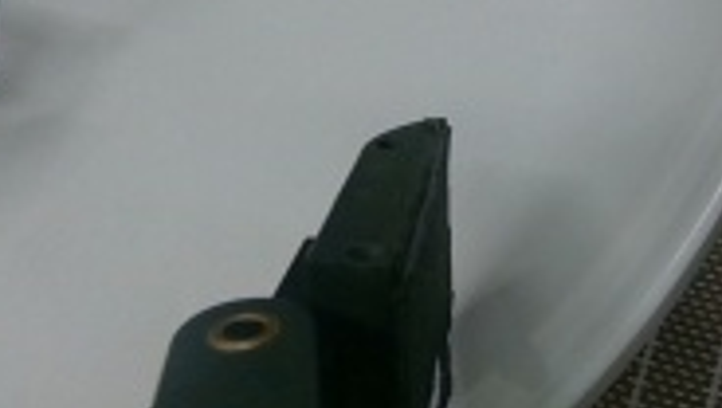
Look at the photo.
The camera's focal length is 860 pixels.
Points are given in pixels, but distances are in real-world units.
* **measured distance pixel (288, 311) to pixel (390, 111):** 10.6 cm.
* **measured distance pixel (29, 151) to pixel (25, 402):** 6.1 cm.
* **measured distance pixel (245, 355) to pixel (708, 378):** 10.6 cm.
